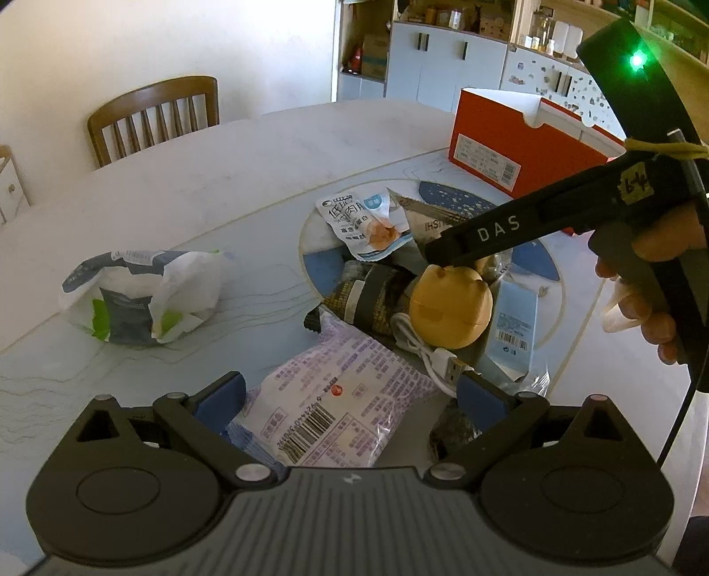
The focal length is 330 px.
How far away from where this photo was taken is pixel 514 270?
0.886 feet

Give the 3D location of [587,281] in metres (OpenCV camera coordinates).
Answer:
(0.235, -0.016, 0.272)

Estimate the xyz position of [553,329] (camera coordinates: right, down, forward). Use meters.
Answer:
(0.158, 0.026, 0.227)

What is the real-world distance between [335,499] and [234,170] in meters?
0.387

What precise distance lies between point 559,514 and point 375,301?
165mm

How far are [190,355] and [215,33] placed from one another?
3.827ft

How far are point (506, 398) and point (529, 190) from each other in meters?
0.356

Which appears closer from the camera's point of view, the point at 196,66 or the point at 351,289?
the point at 351,289

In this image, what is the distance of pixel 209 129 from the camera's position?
1.523ft

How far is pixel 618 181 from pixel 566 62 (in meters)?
2.162

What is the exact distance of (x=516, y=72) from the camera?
1553 mm

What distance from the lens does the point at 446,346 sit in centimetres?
18.2

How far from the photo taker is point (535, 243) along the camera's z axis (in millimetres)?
303

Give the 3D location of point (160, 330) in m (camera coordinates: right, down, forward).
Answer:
(-0.117, 0.020, 0.177)

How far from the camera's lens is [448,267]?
0.177m

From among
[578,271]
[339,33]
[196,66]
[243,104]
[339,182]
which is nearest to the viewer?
[578,271]

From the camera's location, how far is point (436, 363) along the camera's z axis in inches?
6.72

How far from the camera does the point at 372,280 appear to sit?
209 mm

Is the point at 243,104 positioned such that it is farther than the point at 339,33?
No

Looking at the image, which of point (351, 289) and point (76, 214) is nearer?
point (351, 289)

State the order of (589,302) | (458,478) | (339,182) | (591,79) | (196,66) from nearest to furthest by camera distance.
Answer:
1. (458,478)
2. (589,302)
3. (339,182)
4. (196,66)
5. (591,79)

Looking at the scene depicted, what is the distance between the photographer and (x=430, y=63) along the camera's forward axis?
1.962 m

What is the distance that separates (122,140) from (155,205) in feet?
2.746
